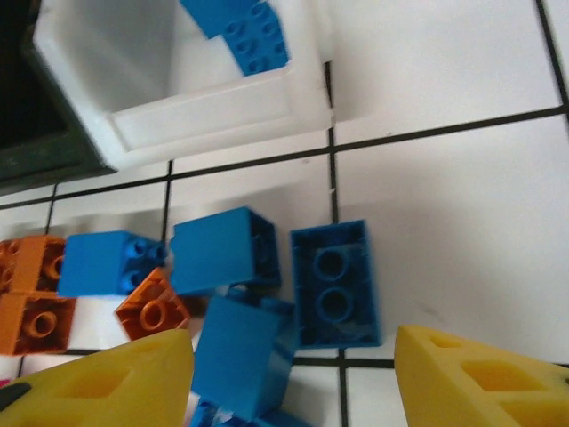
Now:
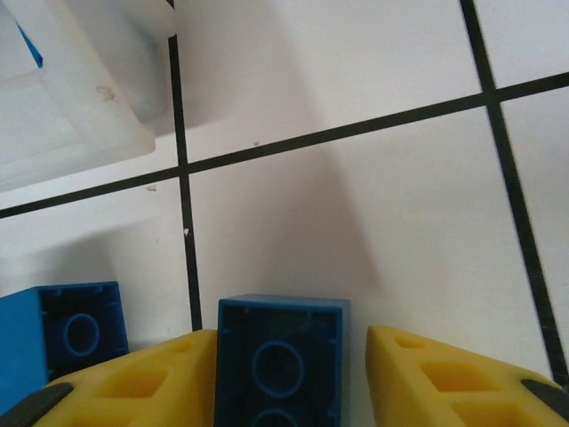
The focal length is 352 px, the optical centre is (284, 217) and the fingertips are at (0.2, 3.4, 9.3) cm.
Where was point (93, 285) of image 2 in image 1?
[267, 219]
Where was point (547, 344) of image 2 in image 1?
out of view
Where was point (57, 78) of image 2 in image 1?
[294, 73]
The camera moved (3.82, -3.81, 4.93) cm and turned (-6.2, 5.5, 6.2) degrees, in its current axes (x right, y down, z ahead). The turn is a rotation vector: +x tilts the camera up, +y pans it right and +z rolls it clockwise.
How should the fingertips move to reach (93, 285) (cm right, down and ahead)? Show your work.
In image 1: (267, 219)
Lens distortion: small
With the camera's turn undone = (267, 219) rotated by (6.2, -5.5, -6.2) degrees = (231, 184)
Shift in x = 231 - 93 = 138 px
Pixels from centre = 231 - 284 = -53 px
Depth = (focal length * move right - pixels from centre * move ahead) / shift = (352 * 3.82 - (-53) * 4.93) / 138 = (1344.64 - (-261.29)) / 138 = 1605.93 / 138 = 11.6 cm
Right of the camera = (x - centre x) * depth / focal length = (93 - 284) * 11.6 / 352 = -6.3 cm
Down from the camera = (y - centre y) * depth / focal length = (285 - 217) * 11.6 / 352 = 2.2 cm
From the fingertips = (right, down, depth) - fingertips = (-6.3, 2.2, 11.6) - (0.2, 3.4, 9.3) = (-6.5, -1.2, 2.3) cm
Would closing now pinch that exact spot? no
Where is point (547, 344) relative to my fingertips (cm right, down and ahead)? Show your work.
In image 1: out of view, so can't triangulate
Estimated depth ≈ 8.7 cm
Right of the camera = (x - centre x) * depth / focal length = (547 - 284) * 8.7 / 352 = 6.5 cm
Down from the camera = (y - centre y) * depth / focal length = (344 - 217) * 8.7 / 352 = 3.1 cm
From the fingertips = (right, down, depth) - fingertips = (6.5, 3.1, 8.7) - (0.2, 3.4, 9.3) = (6.3, -0.3, -0.6) cm
Would closing now pinch that exact spot? no
